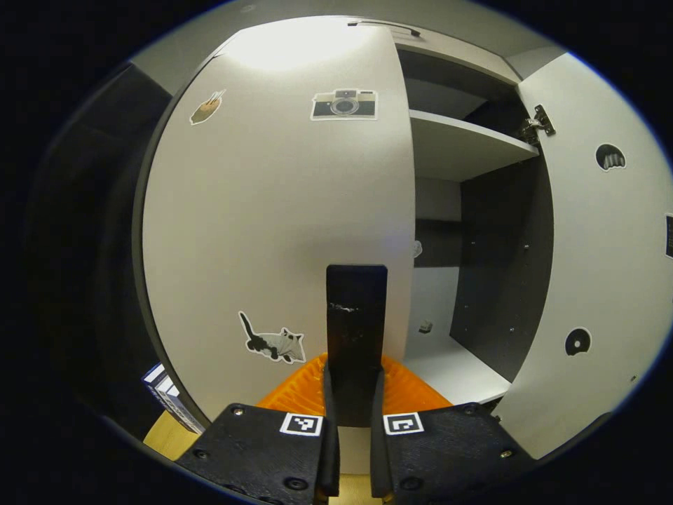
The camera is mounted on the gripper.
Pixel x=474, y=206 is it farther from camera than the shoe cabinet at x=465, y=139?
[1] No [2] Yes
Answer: [2] Yes
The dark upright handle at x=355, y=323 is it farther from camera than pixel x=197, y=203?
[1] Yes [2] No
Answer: [2] No
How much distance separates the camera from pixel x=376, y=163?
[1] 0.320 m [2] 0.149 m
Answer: [2] 0.149 m
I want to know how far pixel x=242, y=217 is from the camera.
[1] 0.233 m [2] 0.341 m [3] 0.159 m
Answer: [3] 0.159 m
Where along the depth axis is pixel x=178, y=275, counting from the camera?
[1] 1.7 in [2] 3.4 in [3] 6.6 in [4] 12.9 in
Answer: [3] 6.6 in
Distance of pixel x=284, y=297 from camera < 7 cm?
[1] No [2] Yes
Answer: [1] No
